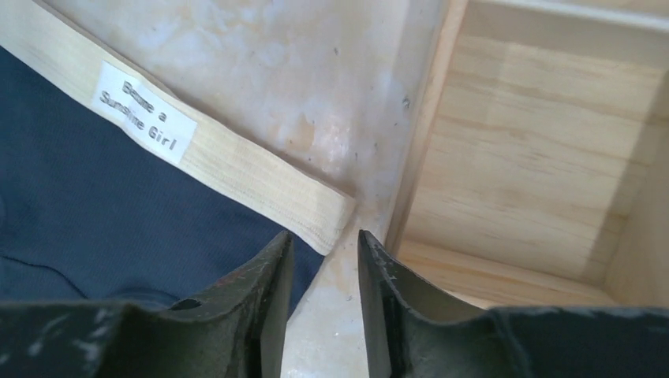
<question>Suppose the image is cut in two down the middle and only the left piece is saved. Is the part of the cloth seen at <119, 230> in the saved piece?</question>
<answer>yes</answer>
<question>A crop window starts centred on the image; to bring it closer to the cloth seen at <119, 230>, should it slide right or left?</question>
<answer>left</answer>
